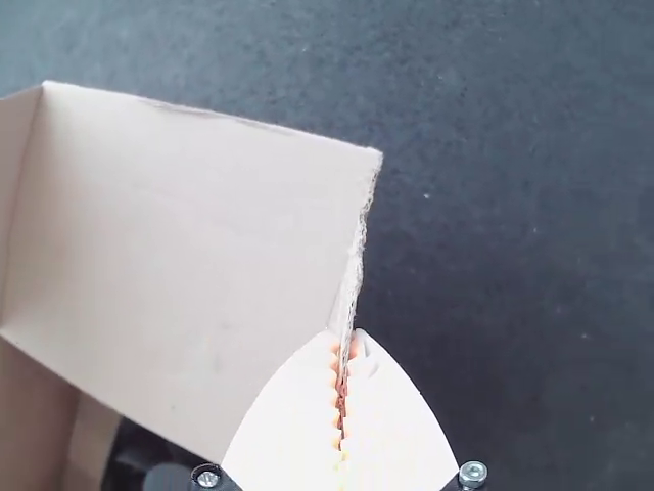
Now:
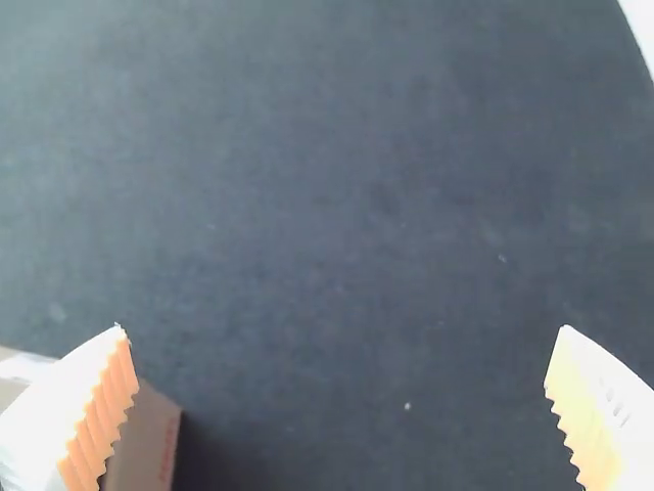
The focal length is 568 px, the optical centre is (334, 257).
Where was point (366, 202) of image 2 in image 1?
[636, 215]
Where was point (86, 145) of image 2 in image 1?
[246, 23]
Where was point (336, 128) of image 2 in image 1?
[609, 90]
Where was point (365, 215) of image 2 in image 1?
[632, 235]
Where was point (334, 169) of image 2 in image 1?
[604, 153]
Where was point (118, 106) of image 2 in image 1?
out of view
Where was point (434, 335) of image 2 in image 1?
out of view
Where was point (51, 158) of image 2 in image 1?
[191, 32]
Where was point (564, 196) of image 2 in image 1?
out of view
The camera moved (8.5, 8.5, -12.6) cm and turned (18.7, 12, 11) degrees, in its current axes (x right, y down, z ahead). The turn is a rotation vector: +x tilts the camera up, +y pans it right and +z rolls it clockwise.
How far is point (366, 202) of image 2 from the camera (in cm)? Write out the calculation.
Match in image 1: (636, 215)
Lens distortion: too large to triangulate
Depth by eye ≈ 42.0 cm
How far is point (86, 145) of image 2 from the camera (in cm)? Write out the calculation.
Match in image 1: (246, 23)
Lens distortion: too large to triangulate
Depth by eye ≈ 47.6 cm
